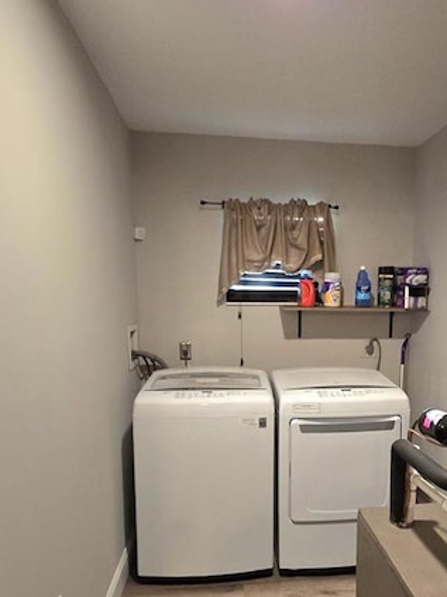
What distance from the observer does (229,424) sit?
7.67 feet

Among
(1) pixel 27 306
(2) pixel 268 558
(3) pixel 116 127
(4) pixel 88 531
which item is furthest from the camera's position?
(3) pixel 116 127

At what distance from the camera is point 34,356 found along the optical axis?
58.4 inches

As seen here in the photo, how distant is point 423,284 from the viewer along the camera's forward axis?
2.89 meters

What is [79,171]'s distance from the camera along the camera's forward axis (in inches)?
81.5

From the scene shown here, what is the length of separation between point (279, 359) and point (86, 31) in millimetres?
1974

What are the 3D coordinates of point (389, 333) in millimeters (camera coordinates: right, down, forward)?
(1156, 253, 3182)

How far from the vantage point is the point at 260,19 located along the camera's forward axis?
73.4 inches

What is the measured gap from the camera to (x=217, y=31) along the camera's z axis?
1.98 metres

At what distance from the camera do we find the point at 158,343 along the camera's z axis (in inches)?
126

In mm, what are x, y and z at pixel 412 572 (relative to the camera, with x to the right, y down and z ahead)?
(438, 640, 988)

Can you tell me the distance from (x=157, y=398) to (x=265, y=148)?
1.76 meters

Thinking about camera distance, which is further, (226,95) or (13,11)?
(226,95)

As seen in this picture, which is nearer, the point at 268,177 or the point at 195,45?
the point at 195,45

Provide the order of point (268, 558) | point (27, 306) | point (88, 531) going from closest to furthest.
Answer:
point (27, 306) < point (88, 531) < point (268, 558)

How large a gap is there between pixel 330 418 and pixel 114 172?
1666 millimetres

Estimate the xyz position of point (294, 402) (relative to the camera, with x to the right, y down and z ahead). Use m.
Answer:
(0.36, 0.54, 2.36)

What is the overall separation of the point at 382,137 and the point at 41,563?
2840 millimetres

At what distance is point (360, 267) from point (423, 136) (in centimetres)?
87

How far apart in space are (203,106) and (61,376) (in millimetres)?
1702

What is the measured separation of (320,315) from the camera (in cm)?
320

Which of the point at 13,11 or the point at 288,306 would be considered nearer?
the point at 13,11

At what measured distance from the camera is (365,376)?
268 centimetres
